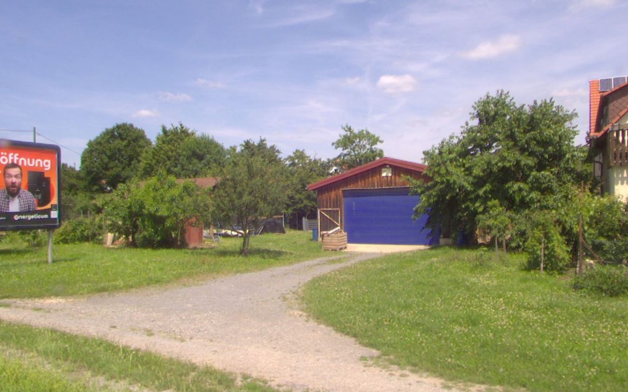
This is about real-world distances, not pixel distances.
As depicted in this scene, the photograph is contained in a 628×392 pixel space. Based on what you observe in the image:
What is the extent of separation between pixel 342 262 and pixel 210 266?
564 centimetres

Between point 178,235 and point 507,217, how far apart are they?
600 inches

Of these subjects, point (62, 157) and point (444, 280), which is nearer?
point (444, 280)

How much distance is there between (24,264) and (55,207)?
85.3 inches

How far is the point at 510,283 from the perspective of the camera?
40.9ft

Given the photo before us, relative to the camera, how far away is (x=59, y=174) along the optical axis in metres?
17.4

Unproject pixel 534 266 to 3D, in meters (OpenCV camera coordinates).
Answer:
(6.31, 1.96, 14.16)

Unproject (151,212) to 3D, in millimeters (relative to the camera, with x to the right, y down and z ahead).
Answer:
(-7173, 697, 21592)

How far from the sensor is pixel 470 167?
22.5 metres

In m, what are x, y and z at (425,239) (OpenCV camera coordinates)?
(6.38, 2.40, 28.15)

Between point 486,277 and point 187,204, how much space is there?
44.6ft

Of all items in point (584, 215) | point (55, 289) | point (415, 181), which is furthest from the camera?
point (415, 181)

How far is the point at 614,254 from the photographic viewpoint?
15443mm

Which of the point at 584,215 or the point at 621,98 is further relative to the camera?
the point at 621,98

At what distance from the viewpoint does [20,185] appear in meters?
16.2

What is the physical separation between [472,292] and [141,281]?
29.7ft

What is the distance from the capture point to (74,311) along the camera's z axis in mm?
9882

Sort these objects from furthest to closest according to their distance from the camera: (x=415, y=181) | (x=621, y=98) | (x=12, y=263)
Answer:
(x=415, y=181) → (x=621, y=98) → (x=12, y=263)

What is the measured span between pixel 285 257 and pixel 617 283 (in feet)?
45.1

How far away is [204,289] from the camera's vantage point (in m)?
12.9

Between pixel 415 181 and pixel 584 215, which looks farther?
pixel 415 181

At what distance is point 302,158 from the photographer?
65.3m

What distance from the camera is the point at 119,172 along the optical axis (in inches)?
2298
